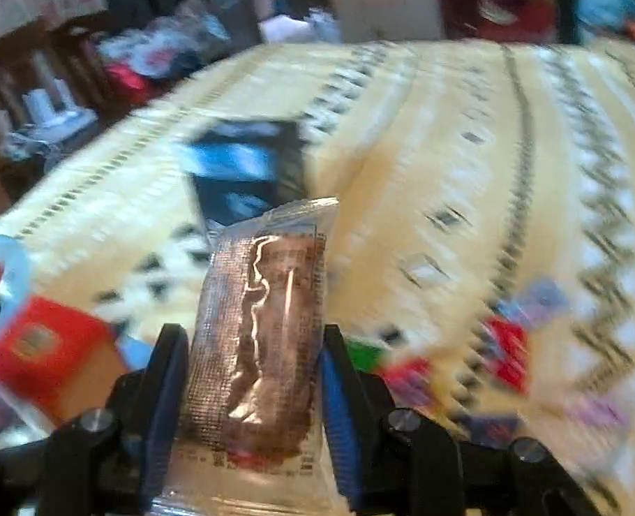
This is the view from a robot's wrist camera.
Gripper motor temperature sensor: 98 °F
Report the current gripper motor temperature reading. The gripper motor temperature is 98 °F.
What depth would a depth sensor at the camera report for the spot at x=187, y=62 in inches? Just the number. 70.6
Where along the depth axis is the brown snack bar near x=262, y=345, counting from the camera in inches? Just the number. 4.3
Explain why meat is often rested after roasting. Resting lets the juices settle back through the meat so that less is lost when it is cut.
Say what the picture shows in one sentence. A robot-style gripper holds up a brown item in a clear wrapper above a patterned yellowish cloth with various small items scattered on it.
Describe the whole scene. A black gripper with blue inner pads holds a clear wrapper with something brown inside. Below it is a surface covered in yellowish fabric with white bands and dark geometric patterns, with colourful small packets, a red item and a dark package scattered on it. The background is blurry and cluttered, with brown wooden furniture at the upper left.
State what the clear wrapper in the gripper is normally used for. Packaging and protecting its contents.
